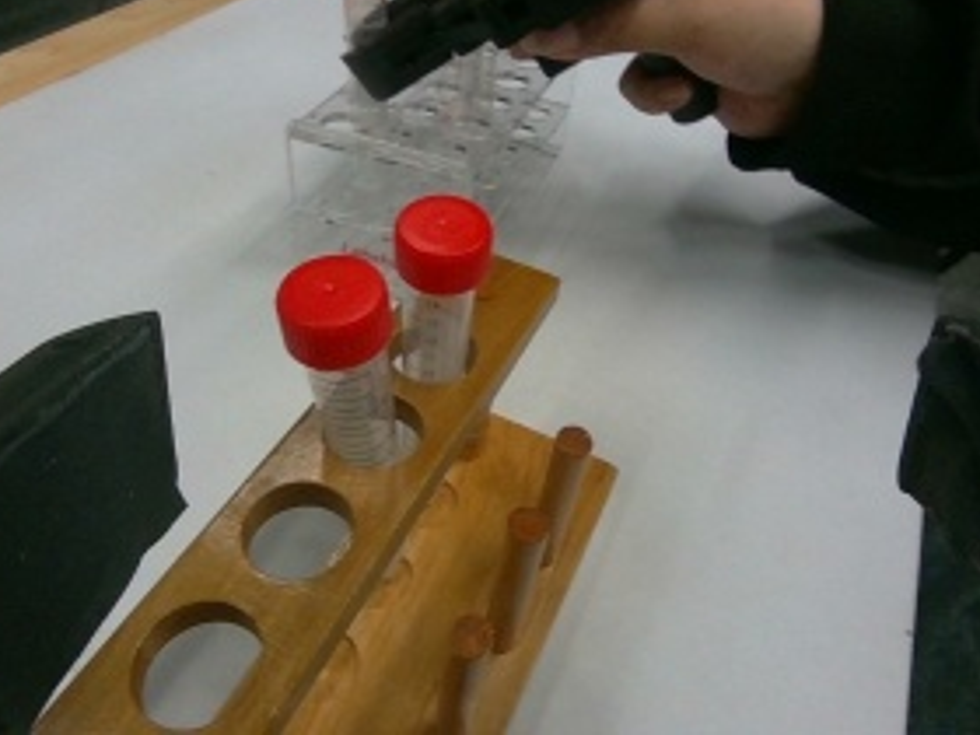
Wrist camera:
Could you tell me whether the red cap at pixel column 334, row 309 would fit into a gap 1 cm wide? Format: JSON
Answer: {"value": false}
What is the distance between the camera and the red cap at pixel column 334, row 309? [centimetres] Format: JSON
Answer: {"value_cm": 13.6}
